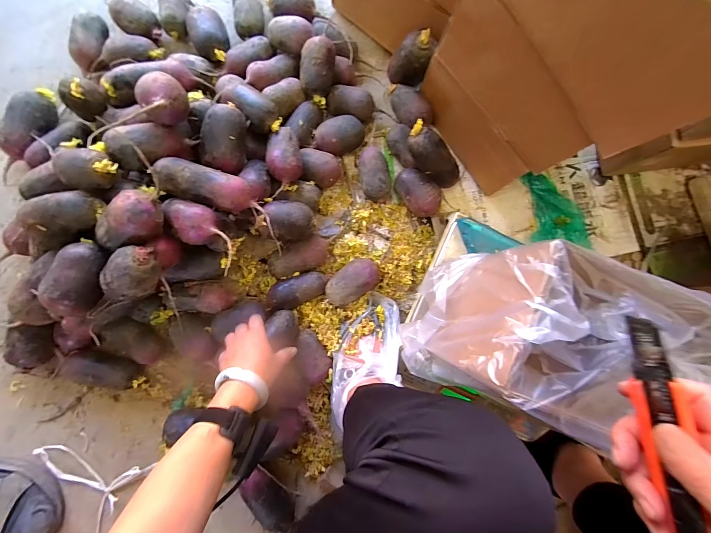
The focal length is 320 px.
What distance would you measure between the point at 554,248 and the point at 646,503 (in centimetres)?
18.9

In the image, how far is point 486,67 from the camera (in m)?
0.467

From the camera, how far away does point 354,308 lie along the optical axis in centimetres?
58.4

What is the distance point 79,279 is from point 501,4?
64.4cm

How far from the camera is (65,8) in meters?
0.640

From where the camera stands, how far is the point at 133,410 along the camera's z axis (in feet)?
1.908

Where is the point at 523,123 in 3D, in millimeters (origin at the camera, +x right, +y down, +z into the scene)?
(247, -211, 479)

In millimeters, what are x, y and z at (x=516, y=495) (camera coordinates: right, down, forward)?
(104, 147, 209)

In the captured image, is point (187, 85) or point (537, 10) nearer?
point (537, 10)

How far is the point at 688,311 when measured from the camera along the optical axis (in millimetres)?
292

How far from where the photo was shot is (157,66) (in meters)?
0.557

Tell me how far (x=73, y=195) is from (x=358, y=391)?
18.45 inches

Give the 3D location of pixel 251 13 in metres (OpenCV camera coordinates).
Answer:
(-0.199, -0.482, 0.619)

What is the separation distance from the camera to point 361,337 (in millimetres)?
568

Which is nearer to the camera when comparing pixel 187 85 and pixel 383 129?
pixel 187 85

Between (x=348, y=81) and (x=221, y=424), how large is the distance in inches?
25.13

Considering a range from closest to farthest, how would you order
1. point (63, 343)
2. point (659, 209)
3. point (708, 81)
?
point (708, 81) → point (63, 343) → point (659, 209)

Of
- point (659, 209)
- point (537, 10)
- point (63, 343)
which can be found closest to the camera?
point (537, 10)

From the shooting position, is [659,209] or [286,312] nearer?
[286,312]

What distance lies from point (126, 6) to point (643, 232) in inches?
43.71

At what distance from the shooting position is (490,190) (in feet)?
2.119

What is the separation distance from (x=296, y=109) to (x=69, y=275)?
0.445 meters

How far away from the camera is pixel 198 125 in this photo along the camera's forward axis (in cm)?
53.3
